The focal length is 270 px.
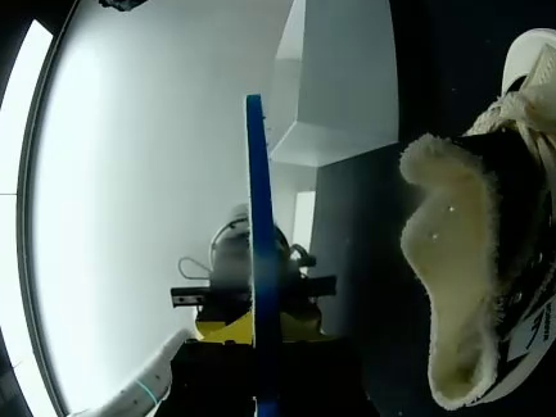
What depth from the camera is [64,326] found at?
141.0cm

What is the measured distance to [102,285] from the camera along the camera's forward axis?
1444 millimetres

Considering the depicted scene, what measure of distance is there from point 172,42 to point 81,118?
76.8 cm

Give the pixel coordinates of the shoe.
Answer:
[498,236]

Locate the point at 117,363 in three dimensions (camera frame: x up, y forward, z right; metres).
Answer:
(-1.129, 1.485, -1.168)

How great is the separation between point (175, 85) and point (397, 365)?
5.481ft

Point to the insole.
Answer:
[257, 236]

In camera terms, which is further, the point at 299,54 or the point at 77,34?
the point at 77,34

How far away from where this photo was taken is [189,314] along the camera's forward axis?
155.3 cm

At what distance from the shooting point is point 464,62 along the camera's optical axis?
0.193 m

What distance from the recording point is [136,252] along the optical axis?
1.472 metres

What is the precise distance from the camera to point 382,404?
26.7 cm

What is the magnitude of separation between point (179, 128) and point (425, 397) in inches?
62.81

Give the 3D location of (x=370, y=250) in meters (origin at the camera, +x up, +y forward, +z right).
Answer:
(-0.063, 0.388, 0.139)

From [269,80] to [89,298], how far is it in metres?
1.830

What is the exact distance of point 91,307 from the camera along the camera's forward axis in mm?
1438

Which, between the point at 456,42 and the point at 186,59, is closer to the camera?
the point at 456,42

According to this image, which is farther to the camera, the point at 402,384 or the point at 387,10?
the point at 387,10

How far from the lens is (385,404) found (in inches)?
10.20
